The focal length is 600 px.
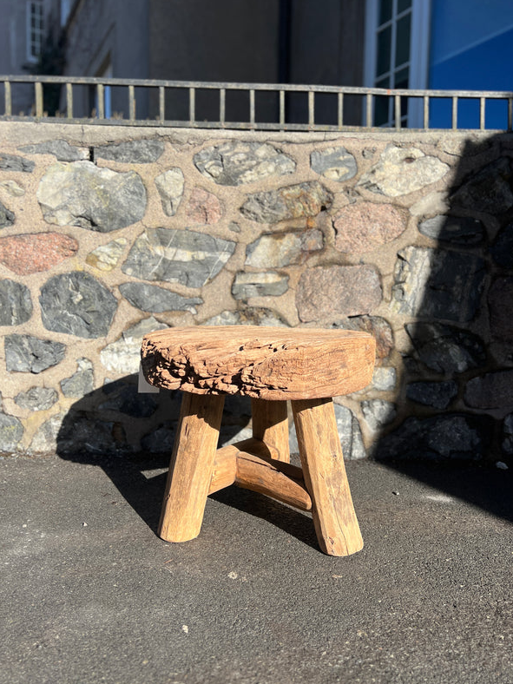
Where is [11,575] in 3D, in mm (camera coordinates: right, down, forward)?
(-669, 639, 1632)

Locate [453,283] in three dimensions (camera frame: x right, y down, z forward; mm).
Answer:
(849, -252, 2572)

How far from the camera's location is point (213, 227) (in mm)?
2551

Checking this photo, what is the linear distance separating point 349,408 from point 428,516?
668 millimetres

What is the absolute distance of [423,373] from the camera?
8.54 ft

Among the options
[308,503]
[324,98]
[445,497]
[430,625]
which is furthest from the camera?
[324,98]

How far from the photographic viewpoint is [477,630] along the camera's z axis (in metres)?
1.40

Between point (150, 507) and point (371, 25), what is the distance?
4403 mm

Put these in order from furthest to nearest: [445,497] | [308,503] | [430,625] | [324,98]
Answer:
[324,98] → [445,497] → [308,503] → [430,625]

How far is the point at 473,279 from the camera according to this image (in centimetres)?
257

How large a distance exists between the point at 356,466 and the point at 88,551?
1214mm

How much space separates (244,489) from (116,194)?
1.33 m

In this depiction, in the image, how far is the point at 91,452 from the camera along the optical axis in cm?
263

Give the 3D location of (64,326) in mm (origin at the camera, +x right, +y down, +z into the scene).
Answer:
(-819, -65, 2549)

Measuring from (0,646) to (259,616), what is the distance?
589 mm

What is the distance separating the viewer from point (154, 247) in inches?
100

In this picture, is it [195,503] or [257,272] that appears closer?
[195,503]

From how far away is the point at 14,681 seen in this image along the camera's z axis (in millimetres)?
1213

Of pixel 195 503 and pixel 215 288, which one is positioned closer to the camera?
pixel 195 503

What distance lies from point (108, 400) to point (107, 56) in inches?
227

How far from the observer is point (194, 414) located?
1.79 meters

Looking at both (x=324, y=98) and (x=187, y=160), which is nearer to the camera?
(x=187, y=160)

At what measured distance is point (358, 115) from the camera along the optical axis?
16.2ft
